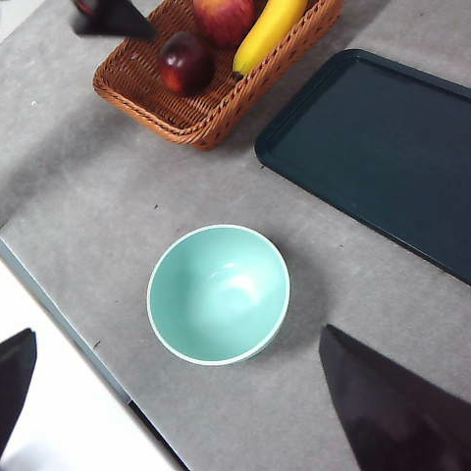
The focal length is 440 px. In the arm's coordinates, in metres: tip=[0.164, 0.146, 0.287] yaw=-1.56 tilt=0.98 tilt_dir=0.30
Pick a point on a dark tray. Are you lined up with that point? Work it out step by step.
Dark tray: pixel (392, 147)
Where the gripper would land, going straight down: (310, 446)
Offset right in the picture: about 0.112 m
Offset up in the picture: about 0.249 m
Picture right, in the arm's axes = (cos(yaw), sin(yaw)) = (cos(-1.56), sin(-1.56)) = (0.011, -1.000)
Picture up, in the arm's axes = (-sin(yaw), cos(yaw)) = (1.000, 0.011)
Move = offset right * picture right + offset up * picture up = 0.112 * (0.011, -1.000) + 0.249 * (1.000, 0.011) = (0.250, -0.109) m
Goal = tip + move = (0.164, 0.146) + (0.250, -0.109) = (0.414, 0.037) m
Distance to move = sqrt(0.250^2 + (-0.109)^2) = 0.273 m
Lined up (within 0.02 m)? 0.273 >= 0.02, so no
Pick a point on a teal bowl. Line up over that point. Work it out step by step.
Teal bowl: pixel (219, 292)
Where the gripper would land, going straight down: (310, 446)
Offset right in the picture: about -0.062 m
Offset up in the picture: about 0.129 m
Picture right, in the arm's axes = (cos(yaw), sin(yaw)) = (cos(-1.56), sin(-1.56)) = (0.011, -1.000)
Picture up, in the arm's axes = (-sin(yaw), cos(yaw)) = (1.000, 0.011)
Move = offset right * picture right + offset up * picture up = -0.062 * (0.011, -1.000) + 0.129 * (1.000, 0.011) = (0.128, 0.063) m
Goal = tip + move = (0.164, 0.146) + (0.128, 0.063) = (0.292, 0.209) m
Distance to move = sqrt(0.128^2 + 0.063^2) = 0.143 m
Lined up already (within 0.02 m)? 0.143 >= 0.02, so no
